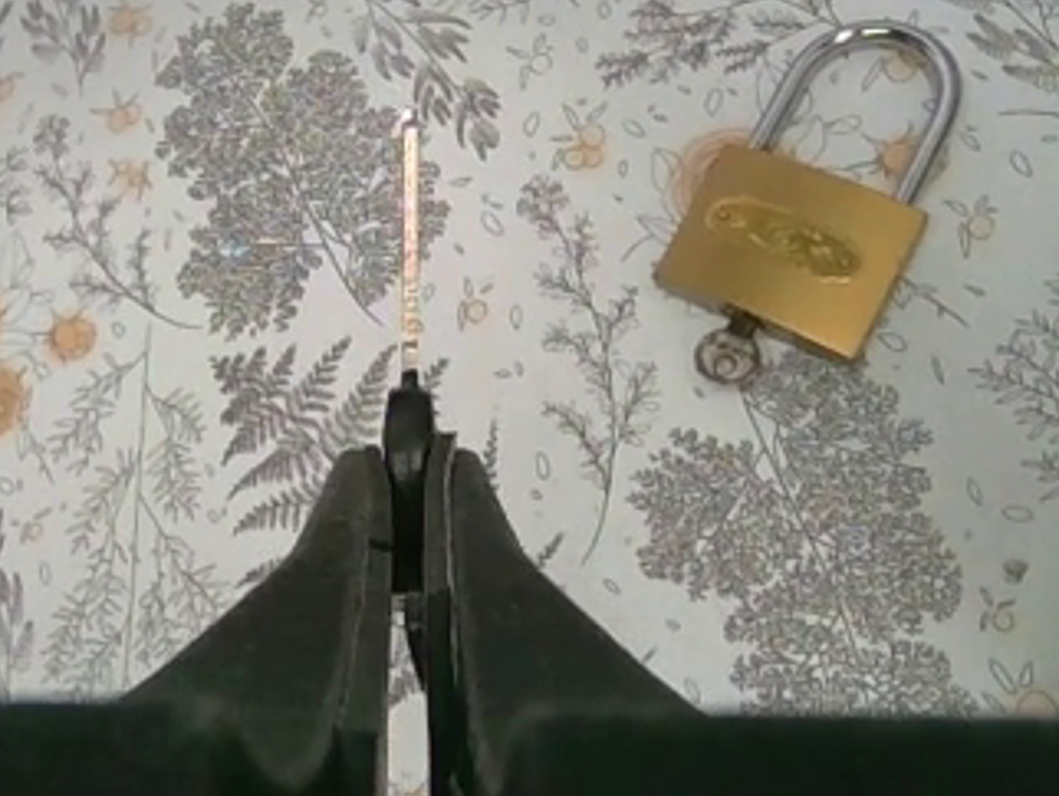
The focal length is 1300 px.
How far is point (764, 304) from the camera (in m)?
0.381
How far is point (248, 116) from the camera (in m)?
0.496
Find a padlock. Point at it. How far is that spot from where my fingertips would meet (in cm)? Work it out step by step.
Where the fingertips would meet: pixel (416, 477), depth ≈ 14.9 cm
Padlock: pixel (797, 248), depth ≈ 38.4 cm
Ahead = object depth - fingertip depth = 38.4 - 14.9 = 23.5 cm
Right of the fingertips ≈ 11.1 cm
Down from the fingertips ≈ -3.8 cm
Straight-line distance = √(ahead² + right² + down²) = √(23.5² + 11.1² + (-3.8)²) = 26.3 cm
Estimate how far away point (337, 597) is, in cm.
9.8
